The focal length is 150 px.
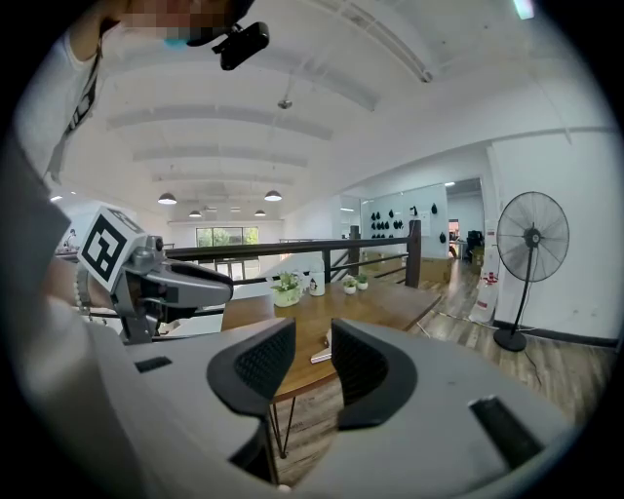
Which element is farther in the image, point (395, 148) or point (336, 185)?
point (336, 185)

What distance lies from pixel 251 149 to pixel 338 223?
331.3cm

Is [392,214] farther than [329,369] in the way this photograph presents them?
Yes

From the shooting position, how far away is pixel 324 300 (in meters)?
0.733

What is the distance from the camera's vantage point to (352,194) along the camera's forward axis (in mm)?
4535

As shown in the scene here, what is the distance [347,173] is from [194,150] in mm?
4149

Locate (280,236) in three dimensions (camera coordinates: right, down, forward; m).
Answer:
(-1.300, -0.380, 5.832)

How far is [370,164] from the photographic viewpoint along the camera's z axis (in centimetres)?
252.5

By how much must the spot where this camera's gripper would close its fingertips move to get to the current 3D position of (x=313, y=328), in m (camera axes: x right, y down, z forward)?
(0.010, 0.251, 0.386)

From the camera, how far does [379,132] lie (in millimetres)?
2184

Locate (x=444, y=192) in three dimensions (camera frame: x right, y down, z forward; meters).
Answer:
(3.211, -1.301, 2.751)

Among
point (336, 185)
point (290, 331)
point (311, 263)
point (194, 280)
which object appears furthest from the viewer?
point (336, 185)

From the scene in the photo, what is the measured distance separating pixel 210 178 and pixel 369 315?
562.4 cm

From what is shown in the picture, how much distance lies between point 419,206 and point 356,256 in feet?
7.607

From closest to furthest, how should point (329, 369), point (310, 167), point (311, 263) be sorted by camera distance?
point (329, 369) → point (311, 263) → point (310, 167)

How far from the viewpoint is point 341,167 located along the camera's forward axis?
322.8 centimetres

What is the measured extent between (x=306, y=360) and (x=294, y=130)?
416.2cm

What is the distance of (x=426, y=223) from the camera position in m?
3.284

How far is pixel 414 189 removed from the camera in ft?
11.295

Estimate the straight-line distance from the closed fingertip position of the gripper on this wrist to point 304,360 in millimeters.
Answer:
352

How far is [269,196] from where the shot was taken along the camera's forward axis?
4.221 meters

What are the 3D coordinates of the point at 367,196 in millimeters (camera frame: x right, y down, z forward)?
(1879, -1702, 4746)

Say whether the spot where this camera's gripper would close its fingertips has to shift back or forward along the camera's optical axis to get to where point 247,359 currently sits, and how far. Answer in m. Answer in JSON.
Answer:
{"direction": "back", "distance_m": 0.054}

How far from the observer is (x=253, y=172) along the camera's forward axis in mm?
4484

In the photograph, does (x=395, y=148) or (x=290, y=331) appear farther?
(x=395, y=148)

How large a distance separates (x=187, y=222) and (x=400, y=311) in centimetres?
711.7

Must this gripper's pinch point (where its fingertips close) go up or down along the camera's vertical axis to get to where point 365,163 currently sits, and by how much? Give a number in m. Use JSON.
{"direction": "up", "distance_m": 1.704}
